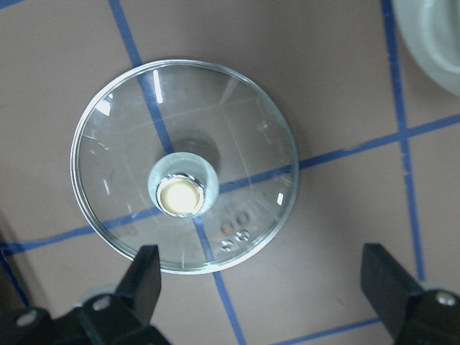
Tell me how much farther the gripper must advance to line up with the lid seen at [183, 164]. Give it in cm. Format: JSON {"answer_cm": 15.6}
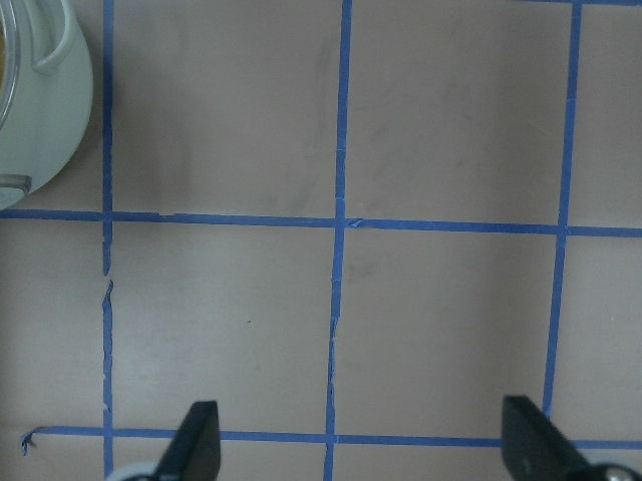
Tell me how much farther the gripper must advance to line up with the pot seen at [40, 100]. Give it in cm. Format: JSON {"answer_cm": 22.6}
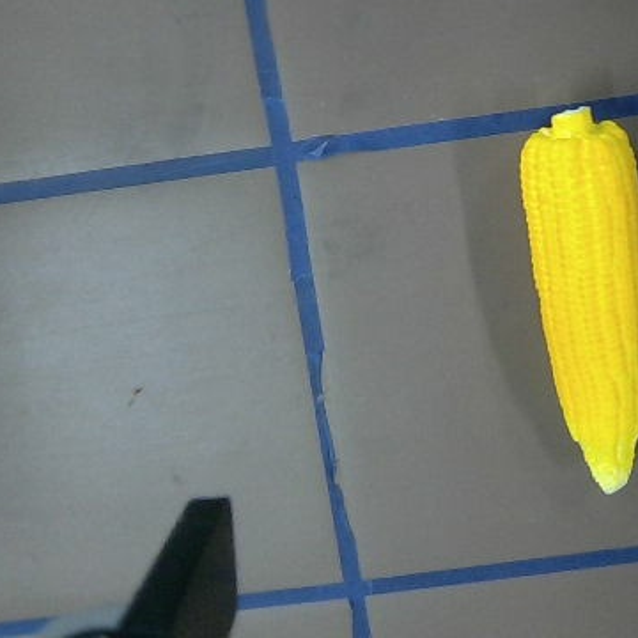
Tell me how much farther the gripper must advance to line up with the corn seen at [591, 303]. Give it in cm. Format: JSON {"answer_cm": 20.1}
